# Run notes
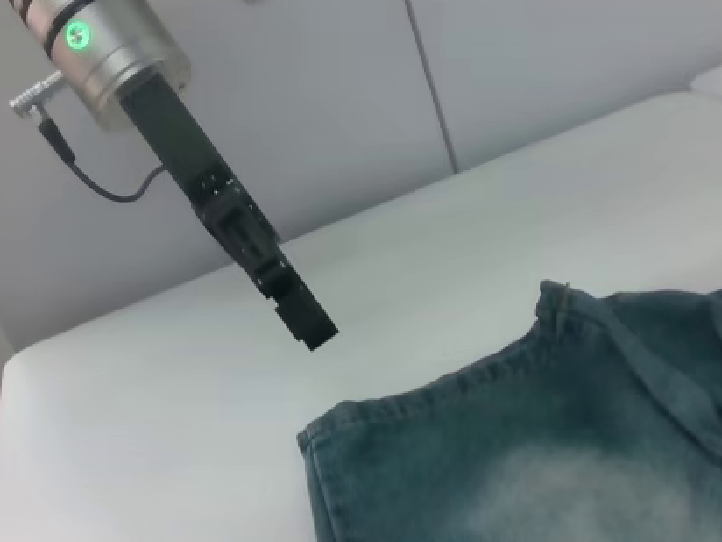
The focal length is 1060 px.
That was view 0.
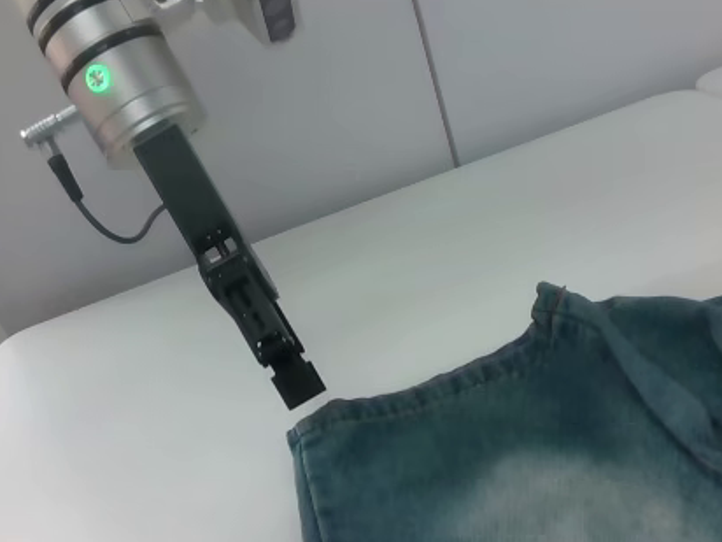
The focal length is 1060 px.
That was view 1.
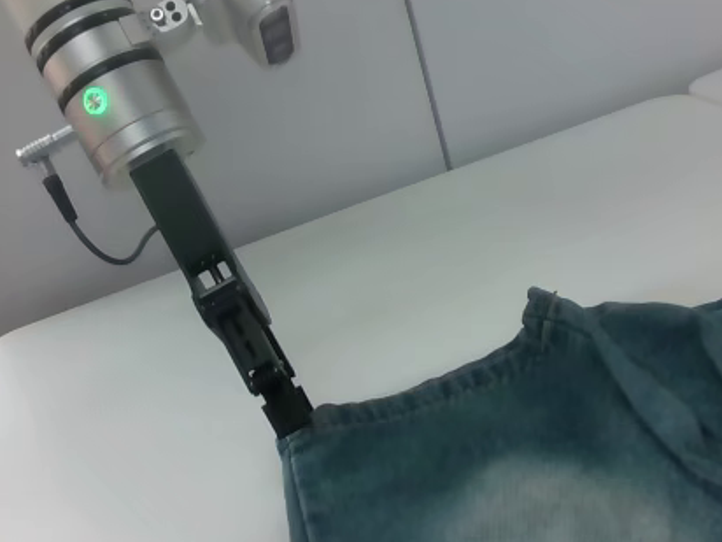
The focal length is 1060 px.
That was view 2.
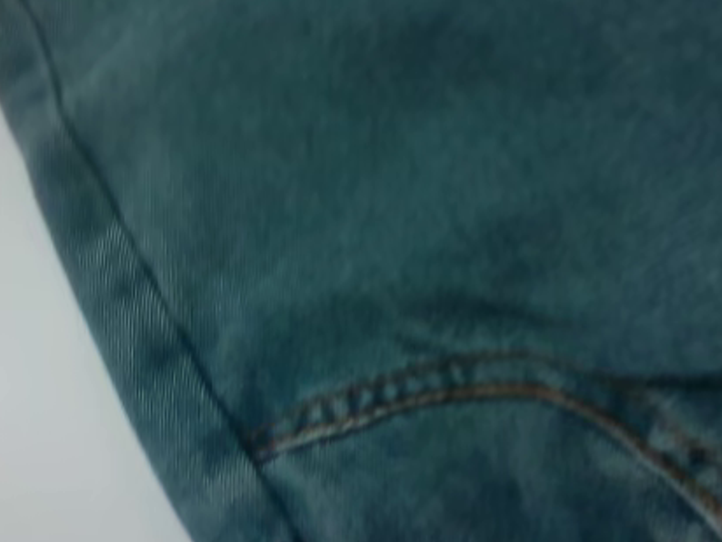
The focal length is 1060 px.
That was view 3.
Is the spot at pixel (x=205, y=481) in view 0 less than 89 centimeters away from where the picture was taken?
Yep.
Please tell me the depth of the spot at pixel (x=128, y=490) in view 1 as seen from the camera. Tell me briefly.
About 55.5 centimeters.
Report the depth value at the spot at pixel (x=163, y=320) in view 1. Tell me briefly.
Roughly 75.5 centimeters from the viewpoint.
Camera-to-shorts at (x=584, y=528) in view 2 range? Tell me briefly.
42.9 centimeters.
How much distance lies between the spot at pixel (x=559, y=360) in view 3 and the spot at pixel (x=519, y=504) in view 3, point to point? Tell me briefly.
Approximately 3.1 centimeters.
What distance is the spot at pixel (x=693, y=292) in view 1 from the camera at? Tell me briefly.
It's about 56.8 centimeters away.
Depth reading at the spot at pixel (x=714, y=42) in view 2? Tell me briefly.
Close to 87.6 centimeters.
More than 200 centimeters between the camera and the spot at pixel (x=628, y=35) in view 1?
Nope.
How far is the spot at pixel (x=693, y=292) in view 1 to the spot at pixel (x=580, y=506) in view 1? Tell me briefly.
They're about 17.4 centimeters apart.
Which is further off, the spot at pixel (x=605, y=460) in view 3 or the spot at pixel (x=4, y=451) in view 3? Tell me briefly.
I think the spot at pixel (x=4, y=451) in view 3.
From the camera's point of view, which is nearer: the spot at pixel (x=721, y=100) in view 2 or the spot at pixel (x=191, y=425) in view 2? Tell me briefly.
The spot at pixel (x=191, y=425) in view 2, it seems.
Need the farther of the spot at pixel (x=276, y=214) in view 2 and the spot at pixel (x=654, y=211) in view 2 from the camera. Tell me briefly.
The spot at pixel (x=276, y=214) in view 2 is farther.
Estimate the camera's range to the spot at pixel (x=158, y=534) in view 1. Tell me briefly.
Depth: 51.1 centimeters.
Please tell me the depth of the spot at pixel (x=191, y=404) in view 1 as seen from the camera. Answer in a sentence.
The spot at pixel (x=191, y=404) in view 1 sits about 62.3 centimeters away.
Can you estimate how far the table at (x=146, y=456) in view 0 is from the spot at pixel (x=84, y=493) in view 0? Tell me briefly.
The distance is about 3.9 centimeters.
